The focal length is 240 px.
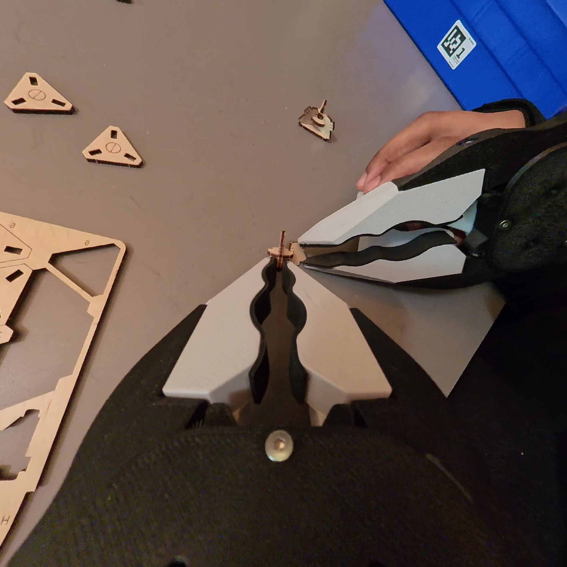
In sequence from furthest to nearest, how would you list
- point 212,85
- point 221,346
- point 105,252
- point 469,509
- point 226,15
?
point 226,15, point 212,85, point 105,252, point 221,346, point 469,509

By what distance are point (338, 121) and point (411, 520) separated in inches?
11.06

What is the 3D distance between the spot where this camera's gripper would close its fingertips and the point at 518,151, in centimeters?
12.8

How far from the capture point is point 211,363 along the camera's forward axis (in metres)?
0.072

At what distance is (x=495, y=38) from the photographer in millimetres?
283

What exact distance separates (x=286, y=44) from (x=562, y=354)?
371 millimetres

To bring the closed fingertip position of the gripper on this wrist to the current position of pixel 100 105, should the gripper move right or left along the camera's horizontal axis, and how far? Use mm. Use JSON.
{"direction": "left", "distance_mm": 117}

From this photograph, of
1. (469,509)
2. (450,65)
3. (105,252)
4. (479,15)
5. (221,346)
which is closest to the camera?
(469,509)

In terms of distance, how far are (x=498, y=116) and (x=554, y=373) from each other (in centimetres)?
19.1

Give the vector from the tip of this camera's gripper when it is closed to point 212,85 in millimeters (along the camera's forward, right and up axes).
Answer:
(37, -57, 144)

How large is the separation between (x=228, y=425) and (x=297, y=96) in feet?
0.879

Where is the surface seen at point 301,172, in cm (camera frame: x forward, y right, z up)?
(19.8, 1.5, 9.2)

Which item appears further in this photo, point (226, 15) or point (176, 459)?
point (226, 15)

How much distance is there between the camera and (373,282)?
7.57 inches

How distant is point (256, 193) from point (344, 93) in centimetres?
17.4

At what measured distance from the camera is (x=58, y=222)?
12.6cm

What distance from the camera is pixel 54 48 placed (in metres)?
0.152

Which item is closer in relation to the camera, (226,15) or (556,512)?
(556,512)

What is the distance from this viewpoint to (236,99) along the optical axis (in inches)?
7.68

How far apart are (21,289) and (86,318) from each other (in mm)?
29

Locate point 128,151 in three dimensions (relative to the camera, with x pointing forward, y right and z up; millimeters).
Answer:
(147, -96, 82)

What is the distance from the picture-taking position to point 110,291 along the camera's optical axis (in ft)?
0.413

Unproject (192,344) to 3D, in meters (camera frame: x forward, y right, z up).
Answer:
(0.078, -0.030, -0.020)

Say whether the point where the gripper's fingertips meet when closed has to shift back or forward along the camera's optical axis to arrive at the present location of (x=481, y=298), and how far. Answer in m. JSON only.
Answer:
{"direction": "forward", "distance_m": 0.083}

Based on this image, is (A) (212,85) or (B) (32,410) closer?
(B) (32,410)

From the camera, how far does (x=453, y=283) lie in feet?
0.532

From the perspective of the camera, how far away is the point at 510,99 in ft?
0.516
